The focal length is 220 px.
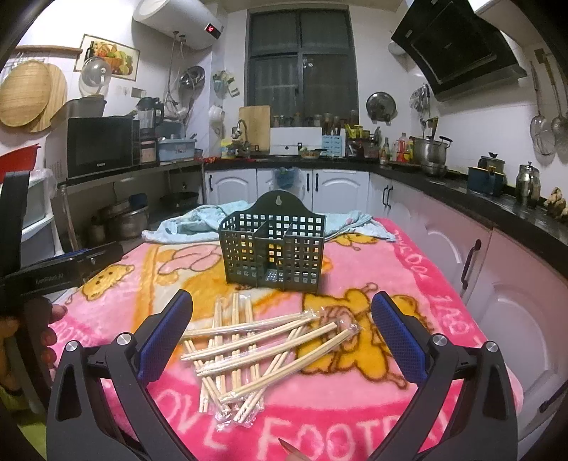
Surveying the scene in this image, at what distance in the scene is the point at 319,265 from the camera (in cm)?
34.4

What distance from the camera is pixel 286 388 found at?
193mm

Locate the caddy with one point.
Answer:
(273, 245)

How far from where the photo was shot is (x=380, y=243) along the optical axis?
1.790 feet

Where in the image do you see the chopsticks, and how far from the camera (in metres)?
(261, 354), 0.229 metres

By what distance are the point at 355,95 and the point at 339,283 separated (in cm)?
207.0

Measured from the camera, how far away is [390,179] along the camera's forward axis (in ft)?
3.321

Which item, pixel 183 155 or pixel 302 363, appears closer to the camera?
pixel 302 363

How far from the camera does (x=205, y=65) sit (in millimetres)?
1507

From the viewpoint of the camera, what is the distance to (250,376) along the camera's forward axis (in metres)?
0.207

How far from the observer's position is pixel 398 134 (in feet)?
5.594

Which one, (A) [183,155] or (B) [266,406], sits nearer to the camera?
(B) [266,406]

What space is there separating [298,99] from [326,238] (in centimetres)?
190.1

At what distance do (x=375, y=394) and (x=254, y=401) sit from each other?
0.427 ft

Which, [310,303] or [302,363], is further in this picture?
[310,303]

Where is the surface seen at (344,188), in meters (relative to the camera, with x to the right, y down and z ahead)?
(0.442, -0.315, 1.486)

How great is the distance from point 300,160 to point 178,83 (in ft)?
4.426

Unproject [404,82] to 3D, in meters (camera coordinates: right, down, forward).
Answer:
(1.199, -1.476, 1.504)

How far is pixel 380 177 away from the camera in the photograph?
3.913 feet
